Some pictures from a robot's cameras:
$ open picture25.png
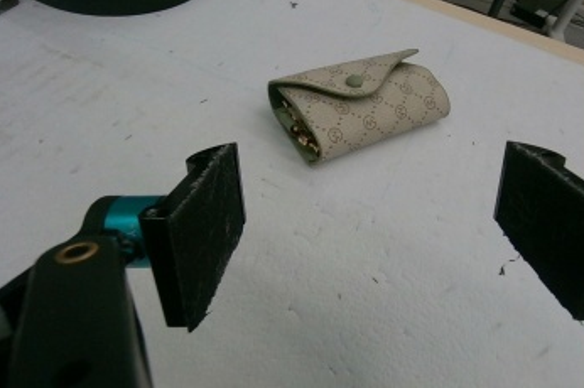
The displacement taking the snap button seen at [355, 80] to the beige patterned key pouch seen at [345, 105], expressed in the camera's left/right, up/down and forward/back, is 0.6 cm left, 1.6 cm down and 0.6 cm back.
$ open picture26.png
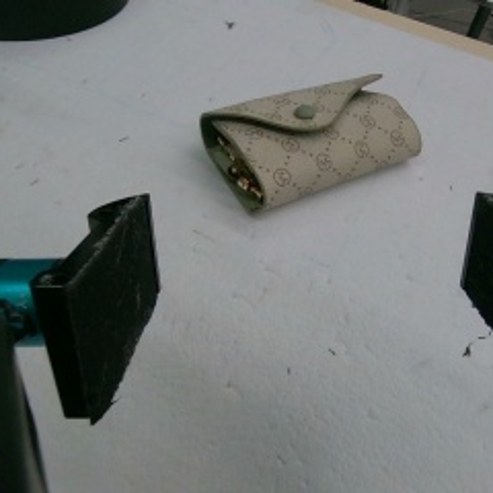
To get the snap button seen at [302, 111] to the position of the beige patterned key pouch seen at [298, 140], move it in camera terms 0.2 cm left, 1.5 cm down and 0.2 cm back.
